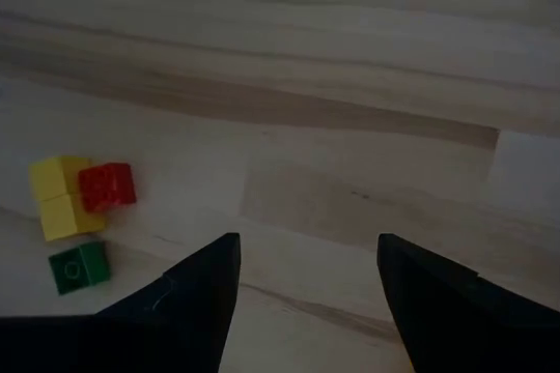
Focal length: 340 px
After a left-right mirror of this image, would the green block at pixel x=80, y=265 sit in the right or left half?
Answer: right
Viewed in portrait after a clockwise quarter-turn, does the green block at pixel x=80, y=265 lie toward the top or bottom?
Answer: top
